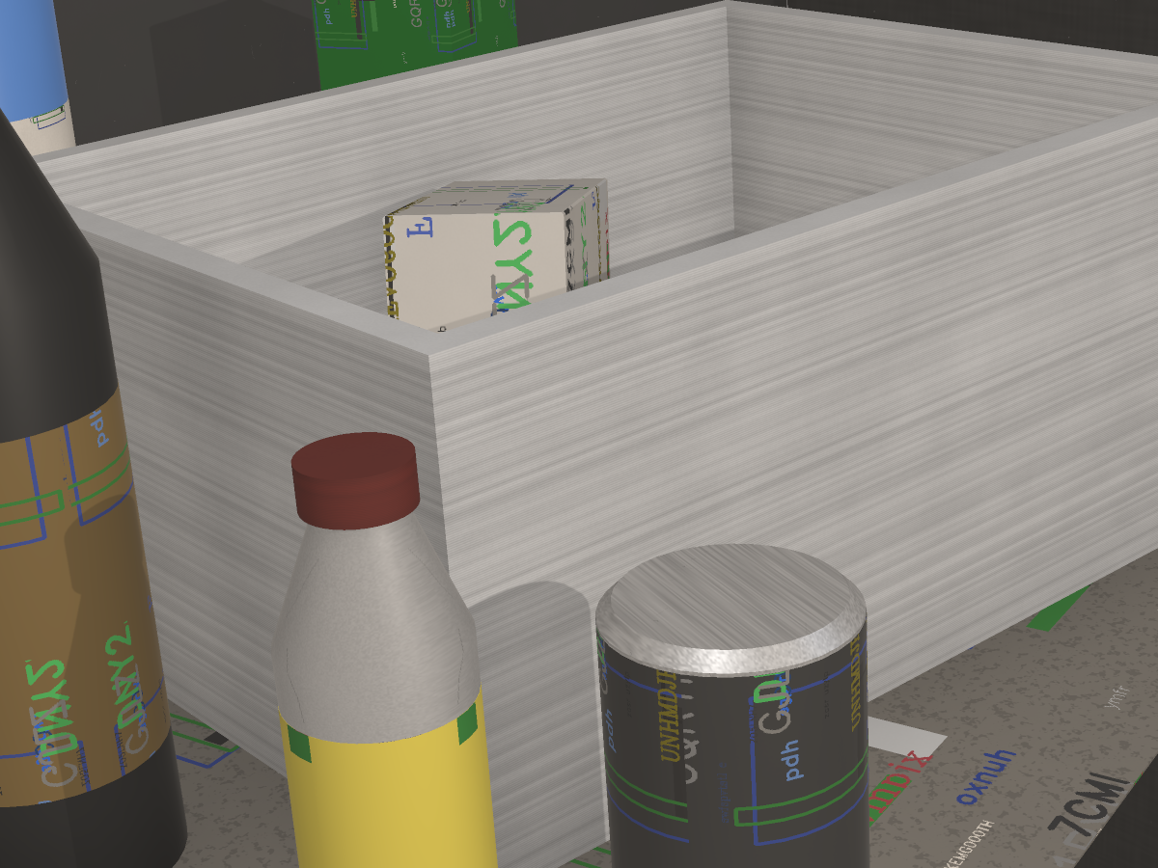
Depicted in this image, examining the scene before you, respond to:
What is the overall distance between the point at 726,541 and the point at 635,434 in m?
0.057

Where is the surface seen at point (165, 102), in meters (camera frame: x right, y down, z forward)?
(-0.238, -0.191, 1.187)

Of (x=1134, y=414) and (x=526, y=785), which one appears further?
(x=1134, y=414)

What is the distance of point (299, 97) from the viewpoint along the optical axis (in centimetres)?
83.8

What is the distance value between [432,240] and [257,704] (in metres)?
0.179

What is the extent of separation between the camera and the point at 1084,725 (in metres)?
0.670

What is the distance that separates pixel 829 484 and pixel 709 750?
18.7cm

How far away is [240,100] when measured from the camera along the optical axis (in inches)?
47.95

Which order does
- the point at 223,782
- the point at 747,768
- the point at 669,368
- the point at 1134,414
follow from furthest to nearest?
the point at 1134,414
the point at 223,782
the point at 669,368
the point at 747,768

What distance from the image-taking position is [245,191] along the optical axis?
0.822 metres

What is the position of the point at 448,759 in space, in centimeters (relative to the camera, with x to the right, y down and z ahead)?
(-3.2, 8.0, 50.7)

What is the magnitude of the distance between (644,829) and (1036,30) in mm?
909

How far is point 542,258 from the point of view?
0.736 metres

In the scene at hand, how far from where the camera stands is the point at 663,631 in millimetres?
486

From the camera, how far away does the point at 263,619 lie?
0.650m

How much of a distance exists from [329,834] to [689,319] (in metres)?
0.181

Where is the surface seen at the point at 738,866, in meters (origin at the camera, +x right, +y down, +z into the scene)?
(0.038, 0.103, 0.492)

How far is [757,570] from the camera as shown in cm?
51.3

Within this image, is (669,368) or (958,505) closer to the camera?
(669,368)

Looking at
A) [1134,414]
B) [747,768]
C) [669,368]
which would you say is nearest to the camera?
[747,768]

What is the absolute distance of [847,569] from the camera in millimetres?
668

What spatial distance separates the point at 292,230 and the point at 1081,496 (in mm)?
331
